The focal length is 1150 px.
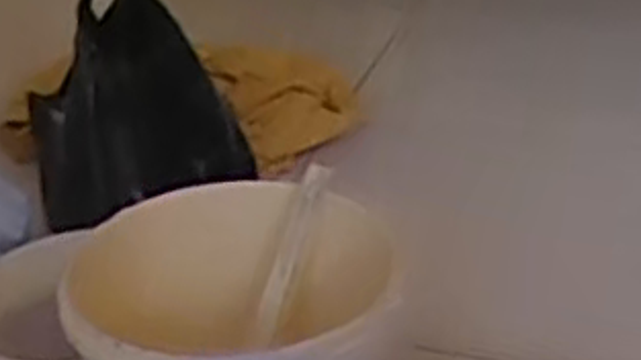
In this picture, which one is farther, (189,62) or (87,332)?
(189,62)

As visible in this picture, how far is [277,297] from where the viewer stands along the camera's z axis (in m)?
0.755

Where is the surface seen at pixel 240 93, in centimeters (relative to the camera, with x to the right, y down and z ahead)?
(-8.9, -9.7, 128.4)

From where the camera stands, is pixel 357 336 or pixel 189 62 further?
pixel 189 62

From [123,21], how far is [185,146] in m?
0.134

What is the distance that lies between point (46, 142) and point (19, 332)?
0.239m

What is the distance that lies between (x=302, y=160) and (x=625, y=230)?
0.329 meters

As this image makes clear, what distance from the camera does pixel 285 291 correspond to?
75.4 cm

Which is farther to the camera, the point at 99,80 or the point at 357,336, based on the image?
the point at 99,80

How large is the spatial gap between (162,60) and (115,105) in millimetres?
64

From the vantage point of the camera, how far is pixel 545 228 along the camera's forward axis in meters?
1.123

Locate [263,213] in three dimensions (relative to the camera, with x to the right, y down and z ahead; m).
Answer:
(-0.040, 0.023, 0.792)

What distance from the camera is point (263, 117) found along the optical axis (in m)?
1.252

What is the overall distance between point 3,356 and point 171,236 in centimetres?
18.0

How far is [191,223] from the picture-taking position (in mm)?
787

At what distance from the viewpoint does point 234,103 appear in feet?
4.260

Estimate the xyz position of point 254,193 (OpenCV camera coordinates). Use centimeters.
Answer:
(-4.5, 0.9, 78.4)

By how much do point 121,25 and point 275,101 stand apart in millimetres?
250

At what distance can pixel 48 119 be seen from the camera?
3.400ft

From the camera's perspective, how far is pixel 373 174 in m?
1.266

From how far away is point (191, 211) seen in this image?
0.782m
